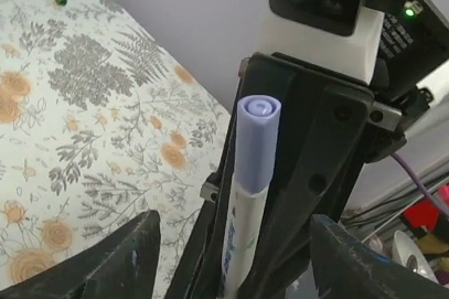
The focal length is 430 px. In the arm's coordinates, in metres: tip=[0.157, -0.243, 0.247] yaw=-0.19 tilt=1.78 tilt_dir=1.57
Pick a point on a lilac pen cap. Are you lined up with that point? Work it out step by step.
Lilac pen cap: pixel (257, 110)
Where the gripper would land, going straight down: (233, 221)
Error right in the image ~ -0.024 m (as if seen from straight overhead; perspective puts the point's pixel right of the landing spot)
Error up in the image ~ -0.004 m
Image right, in the arm's axes = (cos(yaw), sin(yaw)) = (cos(-0.19), sin(-0.19)) = (0.982, -0.189)
Image up, in the arm's axes = (-sin(yaw), cos(yaw)) = (0.189, 0.982)
Move = error right * image right + error up * image up = -0.024 * (0.982, -0.189) + (-0.004) * (0.189, 0.982) = (-0.024, 0.001) m
Target = tip + move = (0.157, -0.243) + (-0.024, 0.001) = (0.133, -0.242) m
Length of the move = sqrt((-0.024)**2 + 0.001**2) = 0.024 m
Lined up (within 0.02 m)? 0.024 >= 0.02, so no
